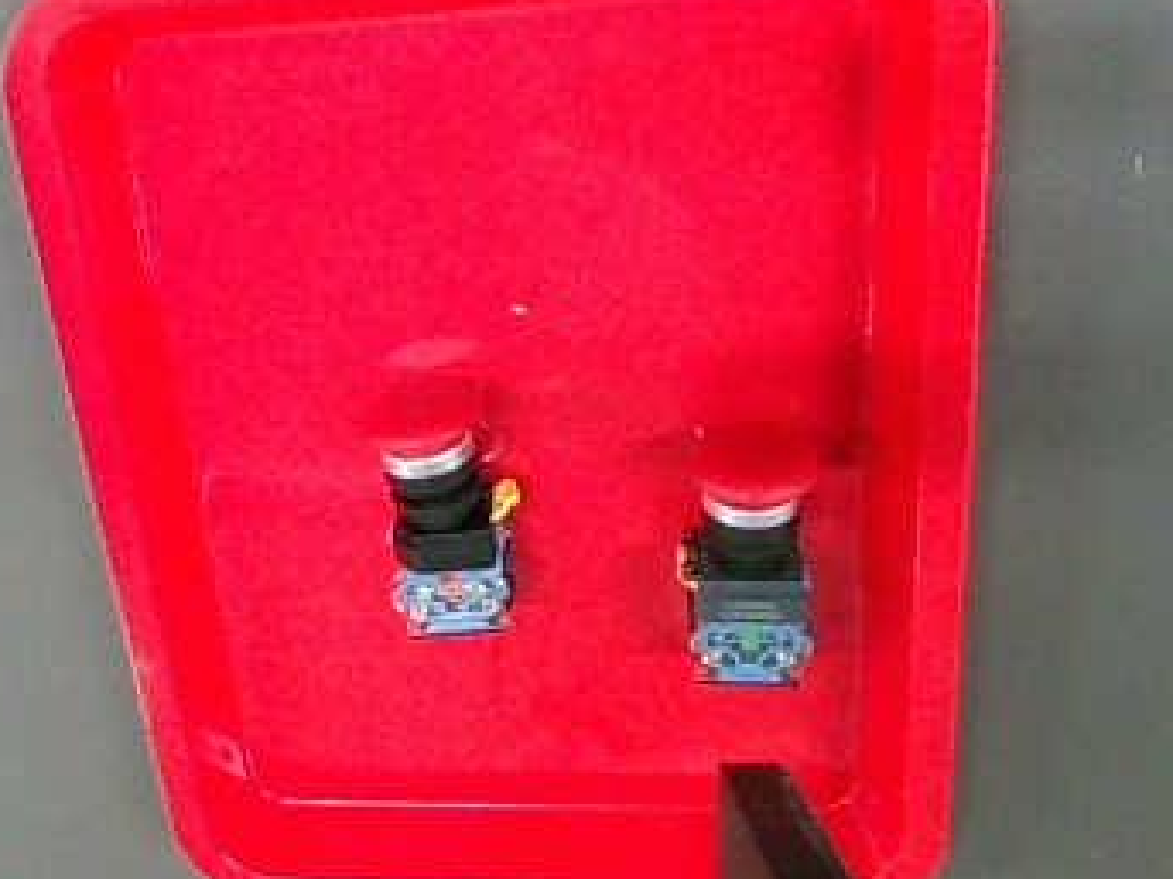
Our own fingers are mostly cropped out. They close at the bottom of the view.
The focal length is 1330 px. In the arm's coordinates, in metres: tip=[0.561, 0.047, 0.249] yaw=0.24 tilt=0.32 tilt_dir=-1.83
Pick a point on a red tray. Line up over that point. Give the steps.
Red tray: pixel (477, 169)
Going straight down, the gripper lands at: (512, 254)
Error right in the image ≈ -0.011 m
Error up in the image ≈ 0.026 m
Image right, in the arm's axes = (cos(yaw), sin(yaw)) = (cos(0.24), sin(0.24)) = (0.971, 0.238)
Image up, in the arm's axes = (-sin(yaw), cos(yaw)) = (-0.238, 0.971)
Move = error right × image right + error up × image up = -0.011 × (0.971, 0.238) + 0.026 × (-0.238, 0.971) = (-0.017, 0.023) m
Target = tip + move = (0.561, 0.047) + (-0.017, 0.023) = (0.544, 0.070) m
Distance to move = √((-0.017)² + 0.023²) = 0.029 m
Lined up before moving (within 0.02 m)? 0.029 ≥ 0.02, so no
